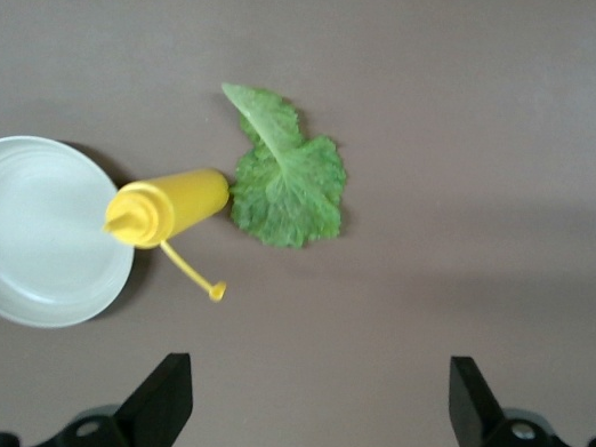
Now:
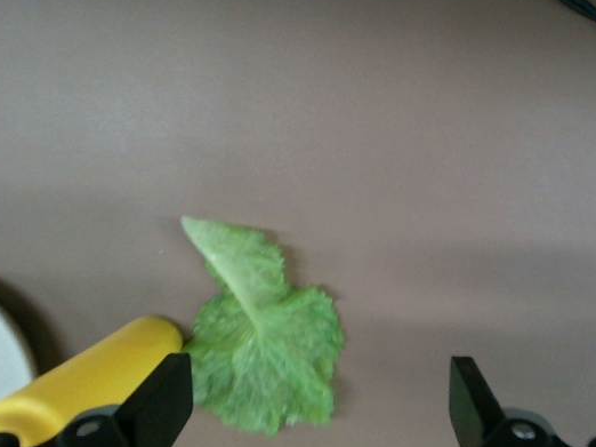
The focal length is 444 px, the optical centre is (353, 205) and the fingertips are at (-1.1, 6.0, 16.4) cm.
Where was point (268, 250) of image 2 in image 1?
[285, 108]
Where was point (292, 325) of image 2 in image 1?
[307, 166]
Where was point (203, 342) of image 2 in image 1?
[244, 183]
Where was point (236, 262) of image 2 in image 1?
[263, 116]
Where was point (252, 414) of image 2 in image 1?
[283, 234]
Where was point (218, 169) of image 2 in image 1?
[243, 52]
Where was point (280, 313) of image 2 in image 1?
[297, 154]
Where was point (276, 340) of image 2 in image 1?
[296, 176]
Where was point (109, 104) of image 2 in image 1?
[154, 7]
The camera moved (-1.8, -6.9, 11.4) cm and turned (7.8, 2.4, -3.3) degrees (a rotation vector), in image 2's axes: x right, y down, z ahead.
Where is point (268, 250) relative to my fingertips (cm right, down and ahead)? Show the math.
In image 1: (285, 108)
Lens distortion: small
Corrected for the turn = (285, 108) rotated by (-7.8, -2.4, 3.3) degrees = (271, 165)
Parallax in y = 165 − 250 = -85 px
Pixels from centre = 165 − 205 = -40 px
Depth = (focal length × move down − pixels from centre × move ahead) ÷ parallax = (444 × (-6.9) − (-40) × 11.4) ÷ (-85) = (-3063.6 − (-456)) ÷ (-85) = -2607.6 ÷ (-85) = 30.7 cm
Right of the camera = (x − centre x) × depth ÷ focal length = (268 − 353) × 30.7 ÷ 444 = -5.9 cm
Down from the camera = (y − centre y) × depth ÷ focal length = (250 − 205) × 30.7 ÷ 444 = 3.1 cm
Offset = (right, down, depth) − fingertips = (-5.9, 3.1, 30.7) − (-1.1, 6.0, 16.4) = (-4.8, -2.9, 14.3) cm
Is that point where the fingertips would close? no
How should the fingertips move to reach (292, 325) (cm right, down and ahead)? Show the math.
In image 1: (307, 166)
Lens distortion: small
Corrected for the turn = (307, 166) rotated by (-7.8, -2.4, 3.3) degrees = (289, 223)
Parallax in y = 223 − 325 = -102 px
Pixels from centre = 223 − 205 = 18 px
Depth = (focal length × move down − pixels from centre × move ahead) ÷ parallax = (444 × (-6.9) − 18 × 11.4) ÷ (-102) = (-3063.6 − 205.2) ÷ (-102) = -3268.8 ÷ (-102) = 32.0 cm
Right of the camera = (x − centre x) × depth ÷ focal length = (292 − 353) × 32.0 ÷ 444 = -4.4 cm
Down from the camera = (y − centre y) × depth ÷ focal length = (325 − 205) × 32.0 ÷ 444 = 8.6 cm
Offset = (right, down, depth) − fingertips = (-4.4, 8.6, 32.0) − (-1.1, 6.0, 16.4) = (-3.3, 2.6, 15.6) cm
Is that point where the fingertips would close? no
